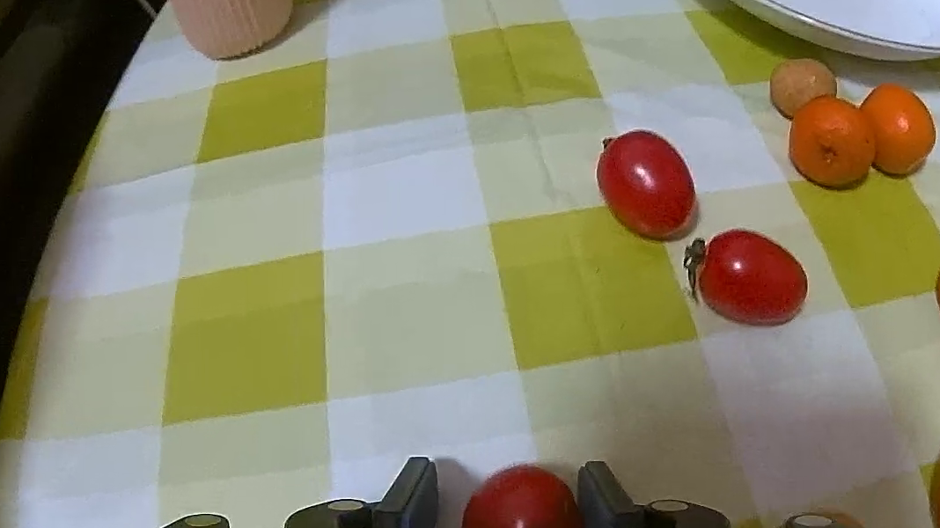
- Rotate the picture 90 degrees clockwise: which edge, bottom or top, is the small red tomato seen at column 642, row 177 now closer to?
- Bottom.
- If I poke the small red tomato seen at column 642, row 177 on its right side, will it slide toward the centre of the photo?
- Yes.
